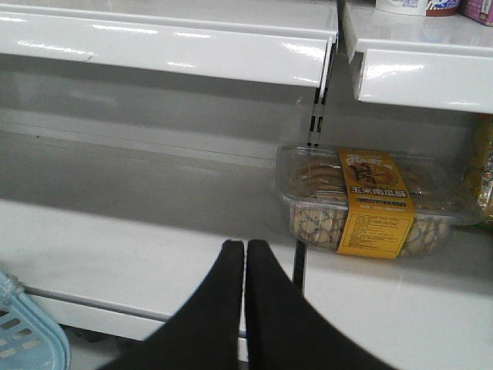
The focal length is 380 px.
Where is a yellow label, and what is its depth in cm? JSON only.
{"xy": [380, 215], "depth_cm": 43.6}
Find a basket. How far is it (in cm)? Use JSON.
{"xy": [33, 341], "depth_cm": 42.3}
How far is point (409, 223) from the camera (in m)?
0.44
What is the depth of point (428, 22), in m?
0.28
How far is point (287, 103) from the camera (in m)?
0.62
